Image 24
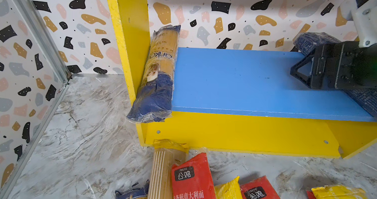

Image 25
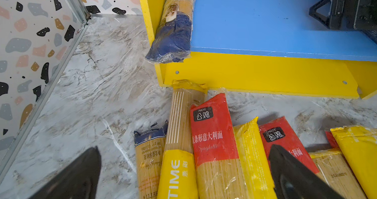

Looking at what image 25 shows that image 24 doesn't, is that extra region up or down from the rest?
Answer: down
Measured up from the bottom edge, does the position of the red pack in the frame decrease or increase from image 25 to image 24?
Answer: decrease
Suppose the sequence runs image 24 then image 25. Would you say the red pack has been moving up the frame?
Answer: yes
